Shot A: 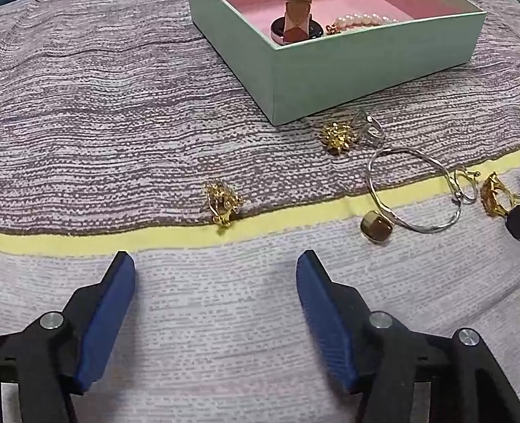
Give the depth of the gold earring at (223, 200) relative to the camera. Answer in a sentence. The gold earring at (223, 200) is at a depth of 14.3 centimetres.
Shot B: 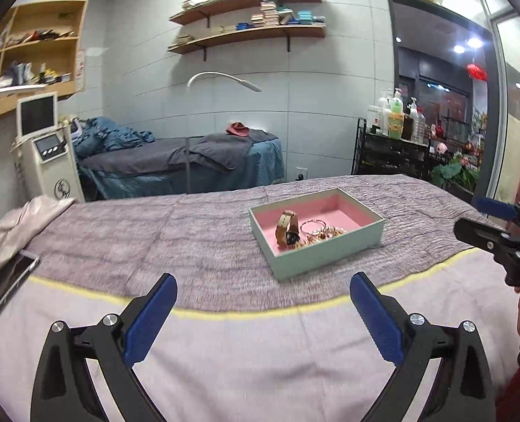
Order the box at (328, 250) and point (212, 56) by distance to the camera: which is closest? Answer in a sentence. Of point (212, 56) and the box at (328, 250), the one nearer the lens is the box at (328, 250).
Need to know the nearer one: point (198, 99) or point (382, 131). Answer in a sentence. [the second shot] Between point (198, 99) and point (382, 131), the lens is nearest to point (382, 131).
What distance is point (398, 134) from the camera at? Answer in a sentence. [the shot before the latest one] Point (398, 134) appears at a camera distance of 16.9 centimetres.
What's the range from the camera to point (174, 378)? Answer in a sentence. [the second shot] The depth of point (174, 378) is 15.3 centimetres.
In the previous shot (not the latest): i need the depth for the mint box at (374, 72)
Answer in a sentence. The camera depth at the mint box at (374, 72) is 16.8 centimetres.
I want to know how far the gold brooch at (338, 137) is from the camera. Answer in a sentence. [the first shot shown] In camera coordinates, the gold brooch at (338, 137) has a depth of 16.2 centimetres.
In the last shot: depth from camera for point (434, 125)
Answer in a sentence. The z-distance from the camera to point (434, 125) is 309.5 centimetres.
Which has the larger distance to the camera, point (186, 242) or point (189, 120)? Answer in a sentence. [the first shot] Checking point (186, 242) against point (189, 120), the farther from the camera turns out to be point (189, 120).
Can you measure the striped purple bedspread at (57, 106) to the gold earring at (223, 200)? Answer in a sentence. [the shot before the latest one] distance from the striped purple bedspread at (57, 106) to the gold earring at (223, 200) is roughly 12.7 centimetres
